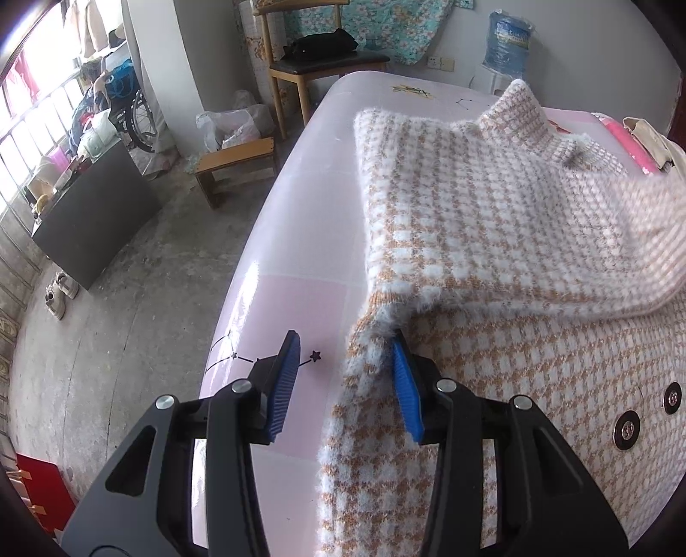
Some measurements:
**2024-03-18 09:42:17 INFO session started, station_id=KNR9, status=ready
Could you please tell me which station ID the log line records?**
KNR9

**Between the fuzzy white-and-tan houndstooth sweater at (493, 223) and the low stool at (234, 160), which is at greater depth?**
low stool

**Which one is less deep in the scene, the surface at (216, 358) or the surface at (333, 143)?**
surface at (216, 358)

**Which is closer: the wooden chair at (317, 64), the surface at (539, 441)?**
surface at (539, 441)

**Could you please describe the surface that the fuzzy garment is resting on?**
It is resting on a smooth, glossy, pale pink surface.

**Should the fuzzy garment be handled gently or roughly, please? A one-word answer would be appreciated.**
Gently

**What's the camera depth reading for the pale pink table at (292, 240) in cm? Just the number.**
16.6

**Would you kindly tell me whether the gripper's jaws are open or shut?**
The gripper's jaws are open.

